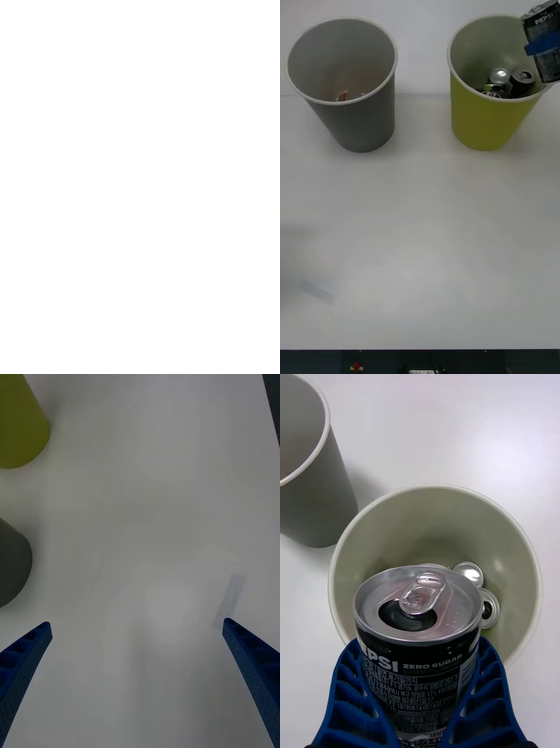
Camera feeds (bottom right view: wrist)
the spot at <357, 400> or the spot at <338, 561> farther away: the spot at <357, 400>
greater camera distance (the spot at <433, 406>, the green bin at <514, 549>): the spot at <433, 406>
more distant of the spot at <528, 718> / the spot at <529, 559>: the spot at <528, 718>
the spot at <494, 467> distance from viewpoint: 52.2 cm
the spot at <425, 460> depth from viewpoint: 53.4 cm
